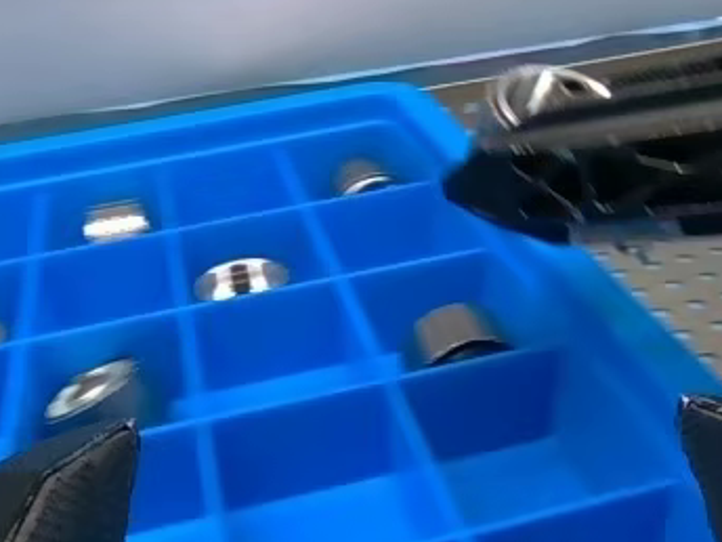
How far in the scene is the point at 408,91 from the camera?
360mm

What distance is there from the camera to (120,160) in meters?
0.329

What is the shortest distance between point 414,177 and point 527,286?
0.088 m

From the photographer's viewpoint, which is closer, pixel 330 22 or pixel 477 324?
pixel 477 324

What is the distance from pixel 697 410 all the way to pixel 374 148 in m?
0.263

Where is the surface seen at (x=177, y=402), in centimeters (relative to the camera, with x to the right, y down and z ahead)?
(-5.9, 4.3, 26.2)

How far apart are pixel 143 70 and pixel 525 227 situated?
0.382m

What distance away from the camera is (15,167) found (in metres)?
0.320

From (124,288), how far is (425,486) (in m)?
0.143

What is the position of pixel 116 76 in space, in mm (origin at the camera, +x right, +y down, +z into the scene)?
(-153, -121, 517)

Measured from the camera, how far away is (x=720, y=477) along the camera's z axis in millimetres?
95

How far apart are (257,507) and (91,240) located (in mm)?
136

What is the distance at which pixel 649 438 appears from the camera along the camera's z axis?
201 mm

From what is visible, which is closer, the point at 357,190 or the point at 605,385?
the point at 605,385

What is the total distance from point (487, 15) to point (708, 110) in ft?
1.389

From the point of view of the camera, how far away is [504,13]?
0.553 meters

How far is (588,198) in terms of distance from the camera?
0.175 metres

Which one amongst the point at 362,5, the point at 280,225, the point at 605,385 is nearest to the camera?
the point at 605,385

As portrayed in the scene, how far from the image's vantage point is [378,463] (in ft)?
0.782

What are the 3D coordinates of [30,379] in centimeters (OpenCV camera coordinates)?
(-9.9, 3.3, 24.2)

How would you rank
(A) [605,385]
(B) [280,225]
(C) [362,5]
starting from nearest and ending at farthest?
1. (A) [605,385]
2. (B) [280,225]
3. (C) [362,5]

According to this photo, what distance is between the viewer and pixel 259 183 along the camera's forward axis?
13.46 inches

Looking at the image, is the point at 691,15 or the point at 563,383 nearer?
the point at 563,383
